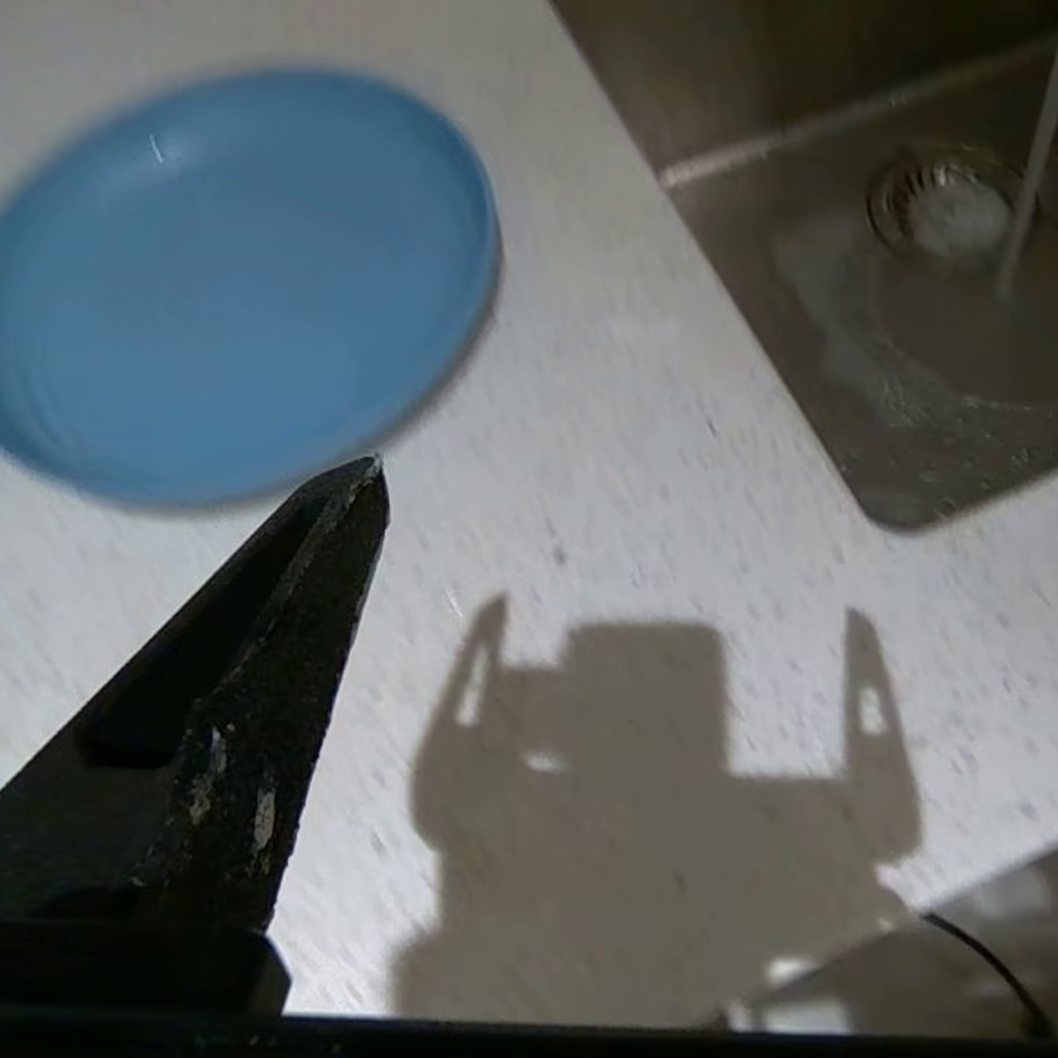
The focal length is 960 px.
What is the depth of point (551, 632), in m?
0.30
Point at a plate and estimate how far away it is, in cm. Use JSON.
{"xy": [231, 276], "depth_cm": 37.2}
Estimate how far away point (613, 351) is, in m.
0.35
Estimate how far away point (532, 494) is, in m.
0.33
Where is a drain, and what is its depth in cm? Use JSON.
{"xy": [942, 193], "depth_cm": 68.6}
